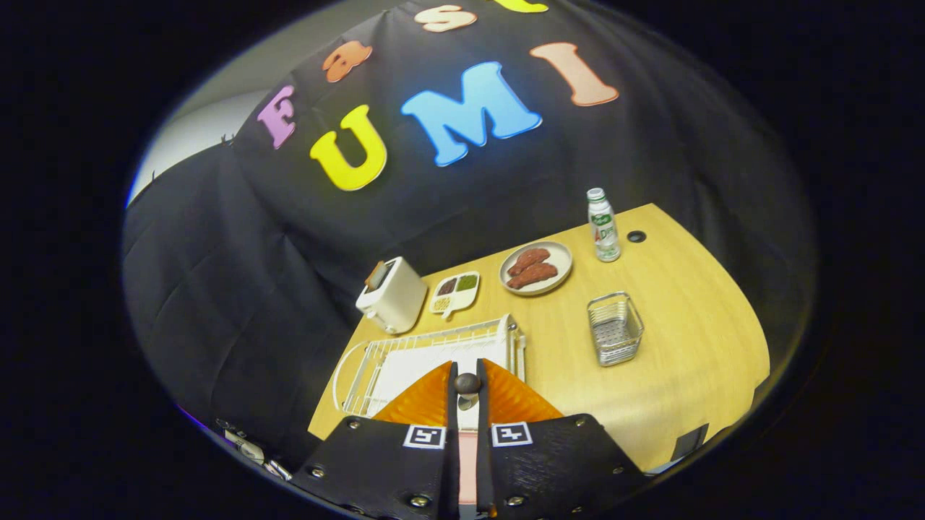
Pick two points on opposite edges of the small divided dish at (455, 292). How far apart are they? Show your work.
Actual size ≈ 17.9 cm
Opposite edges: (428, 307), (479, 280)
Apparent size = sqrt((479 - 428)^2 + (307 - 280)^2) = 58 px
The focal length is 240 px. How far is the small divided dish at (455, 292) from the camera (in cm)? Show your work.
Depth = focal length * actual size / apparent size = 240 * 17.9 / 58 = 74.1 cm
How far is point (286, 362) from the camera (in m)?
0.716
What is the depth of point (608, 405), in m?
0.253
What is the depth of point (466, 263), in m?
0.865
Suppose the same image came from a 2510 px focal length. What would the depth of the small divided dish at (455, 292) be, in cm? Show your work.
Depth = focal length * actual size / apparent size = 2510 * 17.9 / 58 = 774.6 cm
